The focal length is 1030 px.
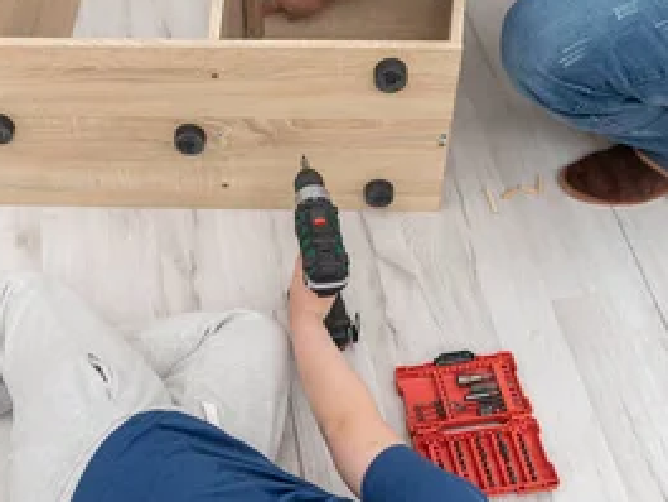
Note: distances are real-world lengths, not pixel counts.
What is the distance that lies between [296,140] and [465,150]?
32 centimetres

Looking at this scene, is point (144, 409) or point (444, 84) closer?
point (144, 409)

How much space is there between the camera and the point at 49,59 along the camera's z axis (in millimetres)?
1273

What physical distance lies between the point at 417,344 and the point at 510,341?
0.12m

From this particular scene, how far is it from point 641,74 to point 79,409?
796 mm

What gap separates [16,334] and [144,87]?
0.36 m

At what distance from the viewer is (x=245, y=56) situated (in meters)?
1.27

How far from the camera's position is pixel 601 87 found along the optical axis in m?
1.36

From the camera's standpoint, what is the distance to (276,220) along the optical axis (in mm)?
1473

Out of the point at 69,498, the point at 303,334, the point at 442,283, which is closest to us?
the point at 69,498

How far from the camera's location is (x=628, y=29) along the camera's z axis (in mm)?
1293

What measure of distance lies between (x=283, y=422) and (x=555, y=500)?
34cm

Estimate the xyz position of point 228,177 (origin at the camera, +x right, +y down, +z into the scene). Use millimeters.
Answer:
(-147, -100, 1441)

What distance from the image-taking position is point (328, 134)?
1.37 meters

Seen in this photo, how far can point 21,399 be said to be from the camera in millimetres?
1077

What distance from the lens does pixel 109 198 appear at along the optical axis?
1467mm

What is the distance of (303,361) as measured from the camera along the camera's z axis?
117 centimetres

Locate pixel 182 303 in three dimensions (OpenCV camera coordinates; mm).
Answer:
(-203, 71, 1380)

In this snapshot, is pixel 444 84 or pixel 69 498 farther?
pixel 444 84

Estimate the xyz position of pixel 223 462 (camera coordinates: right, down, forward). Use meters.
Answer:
(-0.11, 0.20, 0.97)

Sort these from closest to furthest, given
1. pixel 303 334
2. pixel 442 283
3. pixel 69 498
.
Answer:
pixel 69 498 < pixel 303 334 < pixel 442 283

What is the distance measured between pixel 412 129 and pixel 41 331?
55 cm
